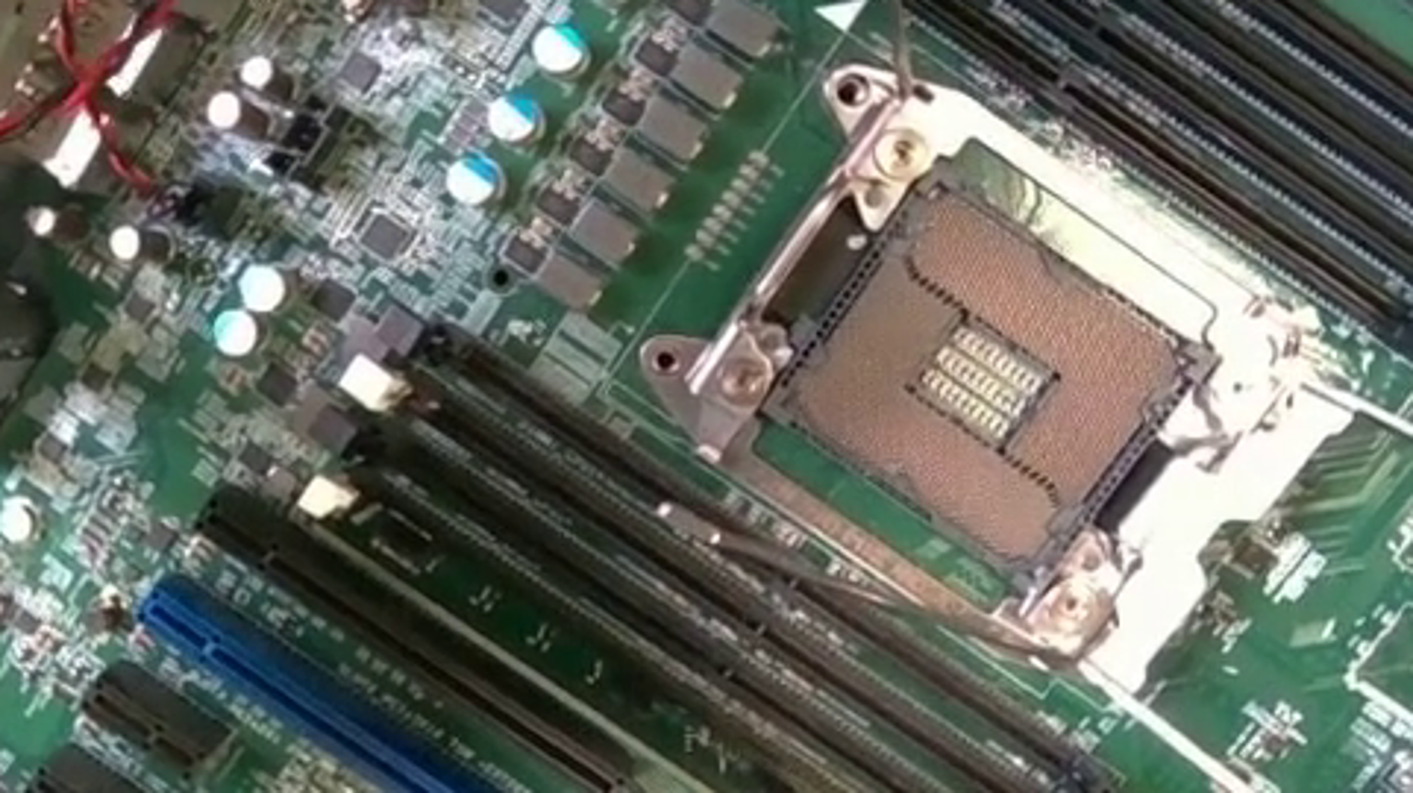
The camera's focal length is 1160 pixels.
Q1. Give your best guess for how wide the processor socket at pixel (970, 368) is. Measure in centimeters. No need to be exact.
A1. 6

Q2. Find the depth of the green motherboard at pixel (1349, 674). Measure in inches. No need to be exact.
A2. 8

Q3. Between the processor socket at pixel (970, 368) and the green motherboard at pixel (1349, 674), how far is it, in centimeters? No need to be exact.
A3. 9

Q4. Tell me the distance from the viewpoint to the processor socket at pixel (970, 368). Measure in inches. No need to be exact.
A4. 8

